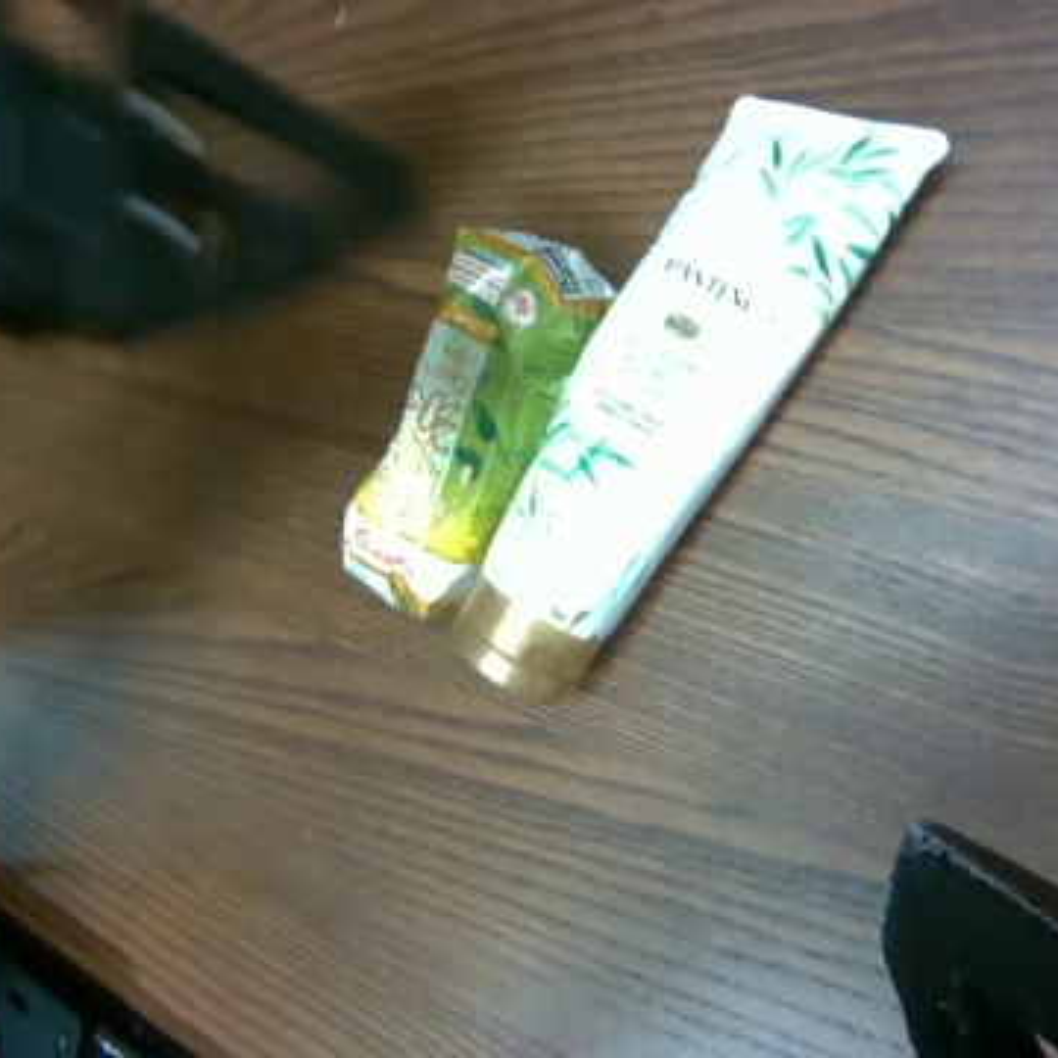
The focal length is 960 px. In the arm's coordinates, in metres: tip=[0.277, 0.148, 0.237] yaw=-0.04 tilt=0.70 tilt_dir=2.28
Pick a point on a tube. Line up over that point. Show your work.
Tube: at (786, 218)
Going straight down, the gripper lands at: (802, 675)
Error right in the picture ≈ 0.002 m
Error up in the picture ≈ 0.143 m
Picture right, in the arm's axes = (cos(yaw), sin(yaw)) = (cos(-0.04), sin(-0.04)) = (0.999, -0.040)
Picture up, in the arm's axes = (-sin(yaw), cos(yaw)) = (0.040, 0.999)
Move = error right * picture right + error up * picture up = 0.002 * (0.999, -0.040) + 0.143 * (0.040, 0.999) = (0.008, 0.143) m
Target = tip + move = (0.277, 0.148) + (0.008, 0.143) = (0.285, 0.291) m
Length of the move = sqrt(0.008^2 + 0.143^2) = 0.143 m
Lined up before moving (within 0.02 m)? 0.143 >= 0.02, so no
